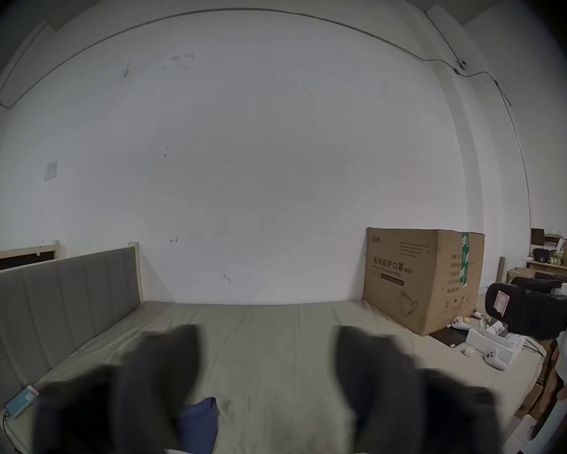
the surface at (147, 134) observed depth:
103 cm
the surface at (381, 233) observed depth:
112 cm
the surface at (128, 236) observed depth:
100 cm
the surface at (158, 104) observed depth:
103 cm
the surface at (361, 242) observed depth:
128 cm
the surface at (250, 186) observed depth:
115 cm
